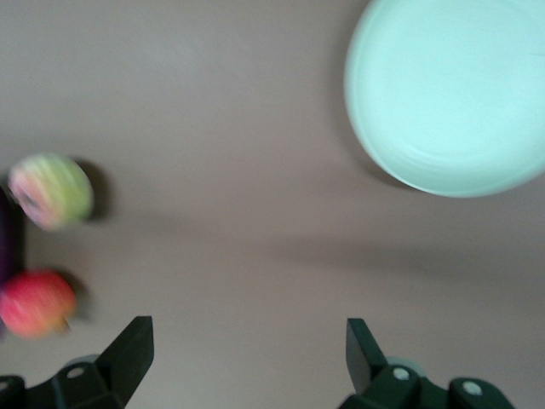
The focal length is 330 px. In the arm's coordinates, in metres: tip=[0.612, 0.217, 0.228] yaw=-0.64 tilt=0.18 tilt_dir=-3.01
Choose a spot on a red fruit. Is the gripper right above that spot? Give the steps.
Red fruit: pixel (37, 298)
Where the gripper would land: (289, 209)
Error right in the image ~ -0.310 m
Error up in the image ~ -0.108 m
Image right, in the arm's axes = (cos(yaw), sin(yaw)) = (cos(-0.64), sin(-0.64)) = (0.802, -0.597)
Image up, in the arm's axes = (-sin(yaw), cos(yaw)) = (0.597, 0.802)
Move = error right * image right + error up * image up = -0.310 * (0.802, -0.597) + (-0.108) * (0.597, 0.802) = (-0.313, 0.098) m
New position = tip + move = (0.612, 0.217) + (-0.313, 0.098) = (0.299, 0.315) m
Length of the move = sqrt((-0.313)**2 + 0.098**2) = 0.328 m
Lined up (within 0.02 m)? 0.328 >= 0.02, so no
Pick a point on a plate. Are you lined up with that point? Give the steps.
Plate: pixel (445, 74)
Where the gripper would land: (289, 209)
Error right in the image ~ 0.157 m
Error up in the image ~ 0.144 m
Image right, in the arm's axes = (cos(yaw), sin(yaw)) = (cos(-0.64), sin(-0.64)) = (0.802, -0.597)
Image up, in the arm's axes = (-sin(yaw), cos(yaw)) = (0.597, 0.802)
Move = error right * image right + error up * image up = 0.157 * (0.802, -0.597) + 0.144 * (0.597, 0.802) = (0.212, 0.022) m
New position = tip + move = (0.612, 0.217) + (0.212, 0.022) = (0.824, 0.239) m
Length of the move = sqrt(0.212**2 + 0.022**2) = 0.213 m
Lined up (within 0.02 m)? 0.213 >= 0.02, so no
